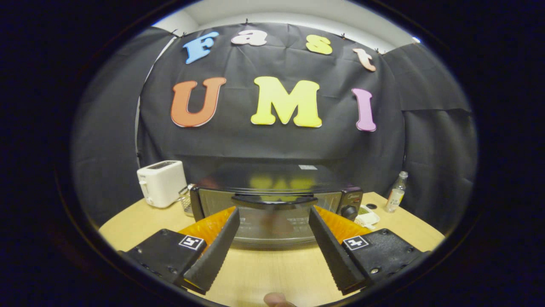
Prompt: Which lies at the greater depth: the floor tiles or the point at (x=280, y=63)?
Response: floor tiles not found

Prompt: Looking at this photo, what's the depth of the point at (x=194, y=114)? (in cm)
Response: 56.0

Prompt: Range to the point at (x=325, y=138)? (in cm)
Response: 63.0

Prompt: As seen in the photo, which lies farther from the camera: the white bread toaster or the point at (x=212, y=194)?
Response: white bread toaster

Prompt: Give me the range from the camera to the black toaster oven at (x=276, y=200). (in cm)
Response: 18.9

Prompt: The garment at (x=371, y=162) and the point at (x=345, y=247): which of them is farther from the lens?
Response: garment not found

